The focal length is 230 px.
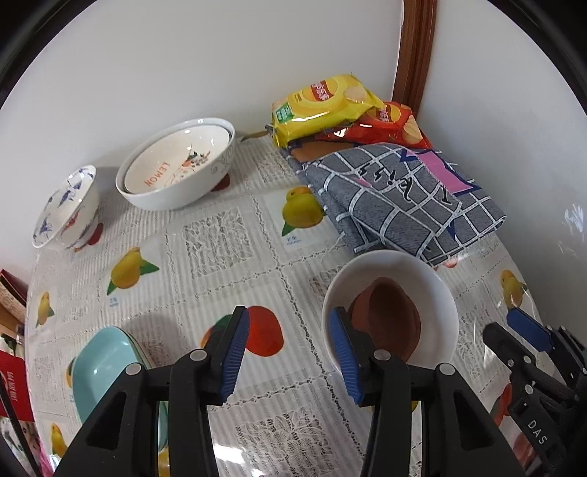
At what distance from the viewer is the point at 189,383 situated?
6.0 centimetres

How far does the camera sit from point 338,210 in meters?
0.248

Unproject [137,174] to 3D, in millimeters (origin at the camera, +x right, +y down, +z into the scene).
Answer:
(-248, -132, 289)

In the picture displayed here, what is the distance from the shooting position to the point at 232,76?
0.987ft

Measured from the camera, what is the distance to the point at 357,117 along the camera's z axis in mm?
290

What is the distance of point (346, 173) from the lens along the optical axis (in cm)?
25.7

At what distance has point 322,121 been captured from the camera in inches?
11.81

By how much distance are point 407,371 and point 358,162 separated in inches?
10.53

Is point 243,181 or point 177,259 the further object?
point 243,181

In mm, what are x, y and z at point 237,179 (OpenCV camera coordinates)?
(-80, -116, 325)

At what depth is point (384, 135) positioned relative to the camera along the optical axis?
316 millimetres

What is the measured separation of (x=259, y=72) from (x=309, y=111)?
0.474 ft

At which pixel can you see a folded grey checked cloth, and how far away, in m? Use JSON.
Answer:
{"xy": [399, 199], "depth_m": 0.253}

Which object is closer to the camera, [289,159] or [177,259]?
[177,259]

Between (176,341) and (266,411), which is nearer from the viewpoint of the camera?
(266,411)

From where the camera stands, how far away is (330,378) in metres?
0.185

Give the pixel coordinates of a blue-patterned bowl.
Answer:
(67, 208)

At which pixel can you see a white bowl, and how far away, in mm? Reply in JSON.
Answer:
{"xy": [437, 293], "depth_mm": 169}

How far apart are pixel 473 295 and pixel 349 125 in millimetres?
318

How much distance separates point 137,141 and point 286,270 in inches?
14.79
